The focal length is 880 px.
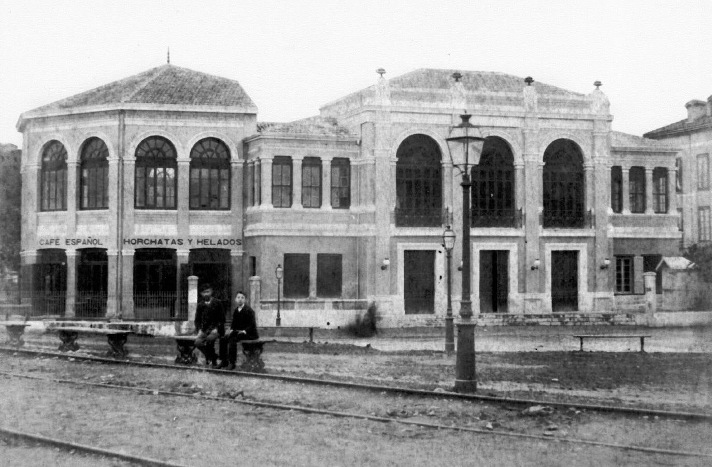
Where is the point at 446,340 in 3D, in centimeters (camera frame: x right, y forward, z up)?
(234, 2275, -275)

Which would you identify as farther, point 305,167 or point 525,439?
point 305,167

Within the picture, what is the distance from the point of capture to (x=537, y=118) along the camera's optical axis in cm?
3522

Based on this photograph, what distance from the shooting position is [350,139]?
3353 cm

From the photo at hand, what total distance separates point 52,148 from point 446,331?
1902 centimetres

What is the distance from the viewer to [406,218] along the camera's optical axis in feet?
112

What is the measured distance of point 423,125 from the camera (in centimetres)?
3388

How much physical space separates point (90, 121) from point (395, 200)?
38.6ft

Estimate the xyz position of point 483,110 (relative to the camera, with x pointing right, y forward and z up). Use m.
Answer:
(4.97, 34.44, 4.77)

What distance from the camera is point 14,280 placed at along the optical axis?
46812 mm

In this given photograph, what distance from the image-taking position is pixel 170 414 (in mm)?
12953

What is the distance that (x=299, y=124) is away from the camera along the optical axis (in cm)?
3394

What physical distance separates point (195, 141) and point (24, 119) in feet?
22.5

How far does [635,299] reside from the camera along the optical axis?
36.7m

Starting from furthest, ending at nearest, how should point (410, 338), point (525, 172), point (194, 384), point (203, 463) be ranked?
point (525, 172) > point (410, 338) > point (194, 384) > point (203, 463)

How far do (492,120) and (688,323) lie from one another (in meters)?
10.6

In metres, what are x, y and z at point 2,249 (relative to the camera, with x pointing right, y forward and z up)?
(-16.86, 42.19, -0.75)

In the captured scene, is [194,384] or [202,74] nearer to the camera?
[194,384]

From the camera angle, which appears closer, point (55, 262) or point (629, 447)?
point (629, 447)

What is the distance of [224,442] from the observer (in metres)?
10.8

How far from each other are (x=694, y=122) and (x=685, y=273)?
9583 millimetres

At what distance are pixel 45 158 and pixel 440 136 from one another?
15304 mm

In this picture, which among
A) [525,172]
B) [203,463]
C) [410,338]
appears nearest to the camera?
[203,463]
